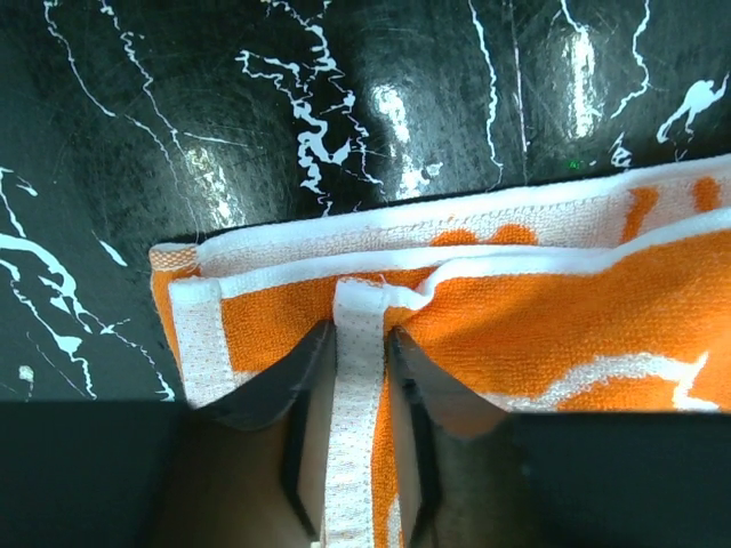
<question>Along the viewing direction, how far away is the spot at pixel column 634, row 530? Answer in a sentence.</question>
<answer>In this image, the depth of the spot at pixel column 634, row 530 is roughly 2.8 centimeters.</answer>
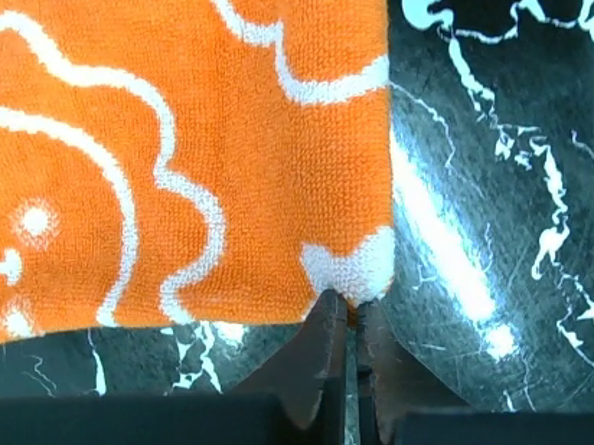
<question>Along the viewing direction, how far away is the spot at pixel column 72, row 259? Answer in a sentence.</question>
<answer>In this image, the depth of the spot at pixel column 72, row 259 is roughly 18.8 centimeters.</answer>
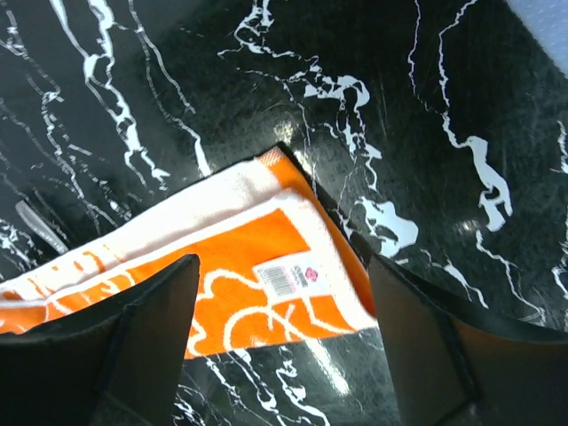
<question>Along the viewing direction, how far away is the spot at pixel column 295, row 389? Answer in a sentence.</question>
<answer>In this image, the depth of the spot at pixel column 295, row 389 is roughly 31.1 centimeters.</answer>
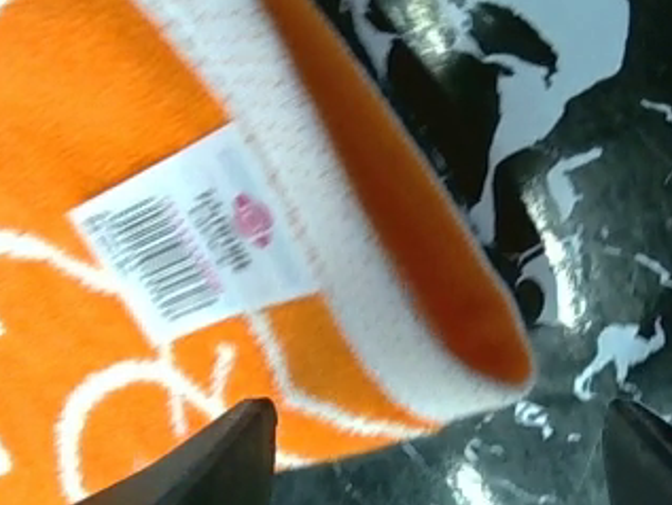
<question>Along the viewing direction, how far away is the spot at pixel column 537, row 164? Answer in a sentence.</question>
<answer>In this image, the depth of the spot at pixel column 537, row 164 is roughly 13.1 centimeters.</answer>
